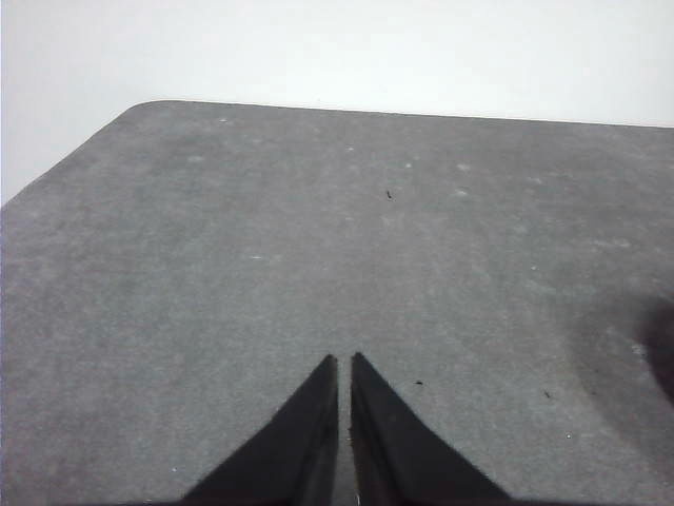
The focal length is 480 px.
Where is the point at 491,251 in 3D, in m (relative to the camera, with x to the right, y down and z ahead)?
(0.123, -0.002, 0.402)

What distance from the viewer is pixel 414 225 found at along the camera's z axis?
0.432m

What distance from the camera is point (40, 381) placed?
0.263 meters

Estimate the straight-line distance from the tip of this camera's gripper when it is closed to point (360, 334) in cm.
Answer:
18.6

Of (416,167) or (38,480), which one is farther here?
(416,167)

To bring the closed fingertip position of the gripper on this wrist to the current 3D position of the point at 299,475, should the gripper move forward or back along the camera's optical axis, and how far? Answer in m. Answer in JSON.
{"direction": "back", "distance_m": 0.049}

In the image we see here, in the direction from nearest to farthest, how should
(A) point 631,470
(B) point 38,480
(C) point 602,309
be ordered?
1. (B) point 38,480
2. (A) point 631,470
3. (C) point 602,309

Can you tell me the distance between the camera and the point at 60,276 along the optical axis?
341 millimetres

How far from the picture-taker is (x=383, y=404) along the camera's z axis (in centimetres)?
9.4

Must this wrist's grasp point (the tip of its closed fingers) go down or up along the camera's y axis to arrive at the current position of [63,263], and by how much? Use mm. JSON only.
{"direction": "up", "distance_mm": 23}

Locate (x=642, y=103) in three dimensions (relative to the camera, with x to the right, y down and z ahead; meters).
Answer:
(0.445, -0.224, 0.717)

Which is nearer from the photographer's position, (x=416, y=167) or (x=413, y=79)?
(x=416, y=167)

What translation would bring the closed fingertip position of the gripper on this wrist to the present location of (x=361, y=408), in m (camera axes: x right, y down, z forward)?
(0.002, 0.002, -0.027)

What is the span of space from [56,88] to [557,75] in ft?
2.330

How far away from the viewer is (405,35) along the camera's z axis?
65.8 cm

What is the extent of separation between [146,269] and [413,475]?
0.323 m

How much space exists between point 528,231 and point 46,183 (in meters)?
0.454

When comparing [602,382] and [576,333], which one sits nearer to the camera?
[602,382]

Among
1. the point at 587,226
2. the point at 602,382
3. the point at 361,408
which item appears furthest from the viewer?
the point at 587,226

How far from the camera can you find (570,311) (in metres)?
0.340

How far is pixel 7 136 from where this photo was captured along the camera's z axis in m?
0.698

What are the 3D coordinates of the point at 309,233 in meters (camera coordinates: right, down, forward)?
(-0.031, -0.017, 0.409)

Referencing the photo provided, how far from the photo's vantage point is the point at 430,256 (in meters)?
0.390

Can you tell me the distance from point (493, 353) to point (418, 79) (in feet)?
1.643

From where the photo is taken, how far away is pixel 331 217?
43.5cm

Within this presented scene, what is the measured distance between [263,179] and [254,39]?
0.901 ft

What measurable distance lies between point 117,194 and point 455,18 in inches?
19.23
